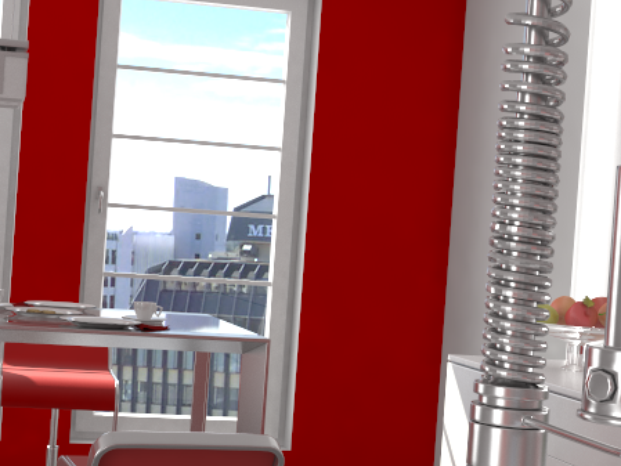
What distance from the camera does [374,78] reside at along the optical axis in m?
5.63

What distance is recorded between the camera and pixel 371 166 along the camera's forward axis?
18.5 ft

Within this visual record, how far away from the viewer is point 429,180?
5715 mm

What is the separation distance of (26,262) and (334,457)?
1.65 m

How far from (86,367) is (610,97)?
7.43 ft

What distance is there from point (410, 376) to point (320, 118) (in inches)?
49.5

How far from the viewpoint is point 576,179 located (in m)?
4.87

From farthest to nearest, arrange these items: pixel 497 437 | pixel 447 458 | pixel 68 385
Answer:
pixel 447 458, pixel 68 385, pixel 497 437

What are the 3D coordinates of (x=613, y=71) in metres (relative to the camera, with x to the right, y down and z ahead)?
(1.16, -0.62, 4.88)

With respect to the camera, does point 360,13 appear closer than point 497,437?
No

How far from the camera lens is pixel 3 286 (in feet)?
17.4

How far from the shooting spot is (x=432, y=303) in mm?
5730

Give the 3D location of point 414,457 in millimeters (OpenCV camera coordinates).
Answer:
(473, 1033, 5716)

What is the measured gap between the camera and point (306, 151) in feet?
18.5

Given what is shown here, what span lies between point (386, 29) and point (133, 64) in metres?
1.16

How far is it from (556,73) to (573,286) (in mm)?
4489

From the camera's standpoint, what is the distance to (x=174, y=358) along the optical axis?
18.1 ft

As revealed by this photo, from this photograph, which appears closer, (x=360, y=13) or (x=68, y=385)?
(x=68, y=385)

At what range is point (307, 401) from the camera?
18.3 feet

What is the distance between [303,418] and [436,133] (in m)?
1.44

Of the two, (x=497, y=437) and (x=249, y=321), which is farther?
(x=249, y=321)

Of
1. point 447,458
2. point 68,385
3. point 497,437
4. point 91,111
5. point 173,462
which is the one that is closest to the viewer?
point 497,437

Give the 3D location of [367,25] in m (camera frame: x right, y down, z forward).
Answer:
(0.25, -0.94, 5.62)
